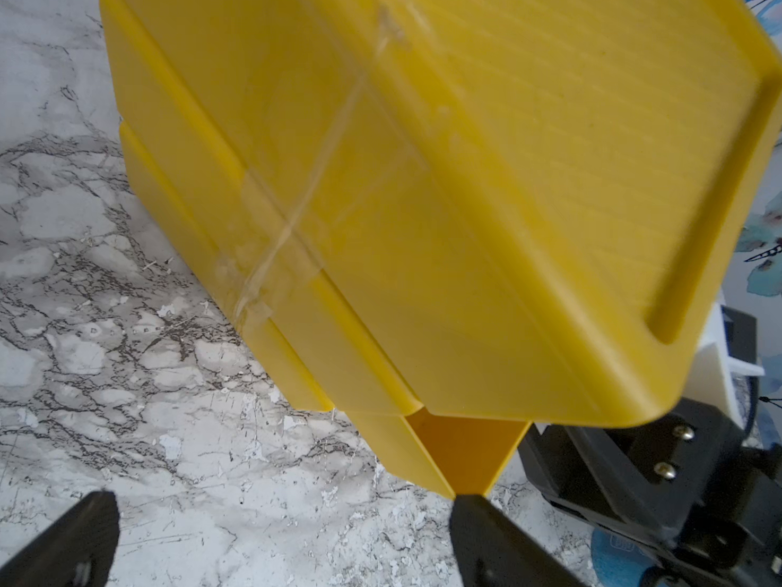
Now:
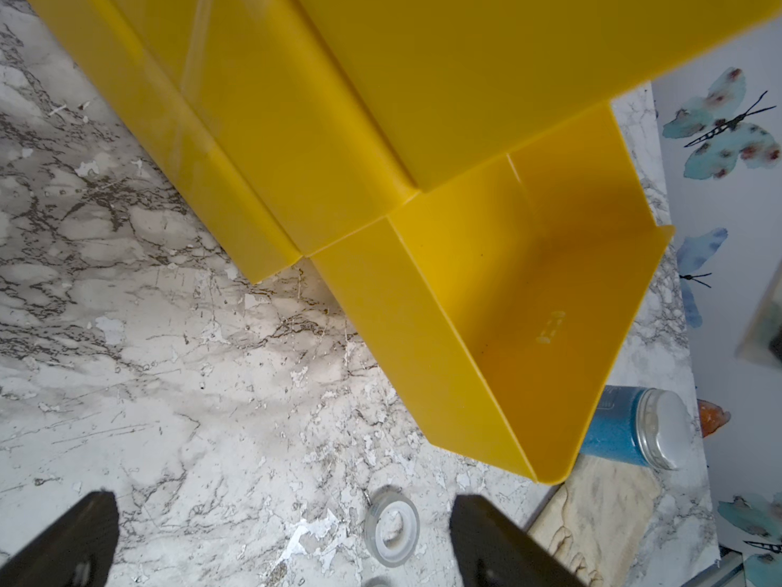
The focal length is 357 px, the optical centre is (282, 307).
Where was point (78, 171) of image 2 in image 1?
[159, 313]
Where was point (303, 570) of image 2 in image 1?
out of view
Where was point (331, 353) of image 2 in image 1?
[360, 474]
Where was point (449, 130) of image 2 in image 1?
[439, 389]
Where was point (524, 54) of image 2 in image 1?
[481, 376]
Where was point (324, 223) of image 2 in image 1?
[351, 399]
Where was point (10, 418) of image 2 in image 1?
hidden
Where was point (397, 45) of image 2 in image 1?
[399, 334]
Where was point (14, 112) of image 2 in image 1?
[118, 269]
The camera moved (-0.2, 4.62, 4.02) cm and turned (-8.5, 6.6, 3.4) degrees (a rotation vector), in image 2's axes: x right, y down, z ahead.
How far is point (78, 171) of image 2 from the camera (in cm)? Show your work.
In image 1: (159, 313)
Lens distortion: small, but non-square pixels can throw off triangulation
Estimated depth ≈ 20.8 cm
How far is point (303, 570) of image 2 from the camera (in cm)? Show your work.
In image 1: out of view, so can't triangulate
Estimated depth ≈ 24.0 cm
